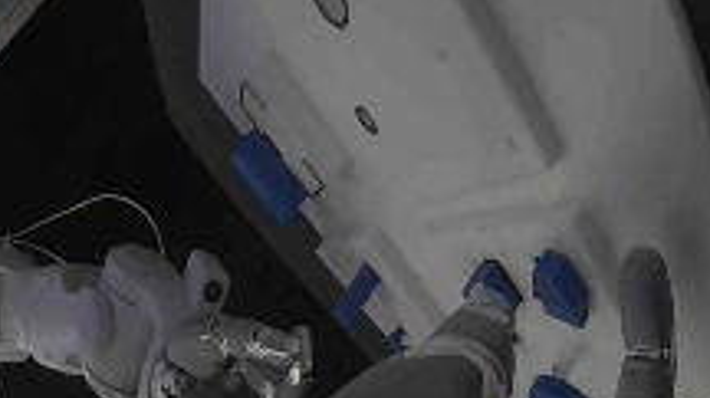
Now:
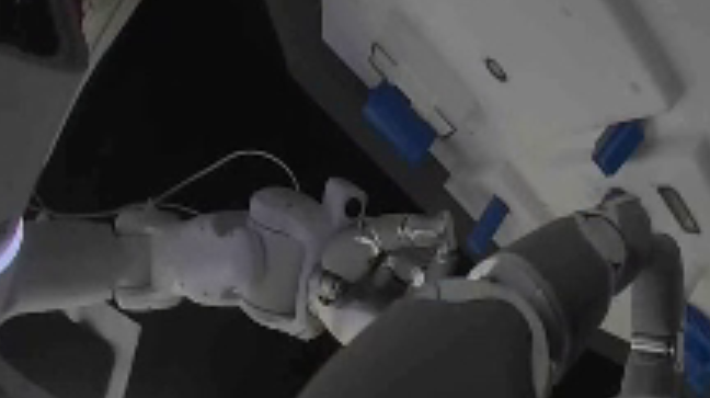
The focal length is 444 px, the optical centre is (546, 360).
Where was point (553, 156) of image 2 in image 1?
[426, 221]
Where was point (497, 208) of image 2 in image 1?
[368, 278]
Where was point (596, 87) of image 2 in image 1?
[468, 141]
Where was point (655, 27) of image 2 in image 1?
[535, 76]
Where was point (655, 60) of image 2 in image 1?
[533, 113]
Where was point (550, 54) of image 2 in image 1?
[421, 103]
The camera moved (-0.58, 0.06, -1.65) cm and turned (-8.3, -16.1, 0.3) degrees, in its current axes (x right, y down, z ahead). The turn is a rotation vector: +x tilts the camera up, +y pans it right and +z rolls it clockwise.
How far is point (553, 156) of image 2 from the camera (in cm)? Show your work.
Match in image 1: (426, 221)
Lens distortion: too large to triangulate
Depth by eye ≈ 24.0 cm
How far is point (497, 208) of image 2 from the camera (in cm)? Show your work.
Match in image 1: (368, 278)
Lens distortion: too large to triangulate
Depth by eye ≈ 32.5 cm
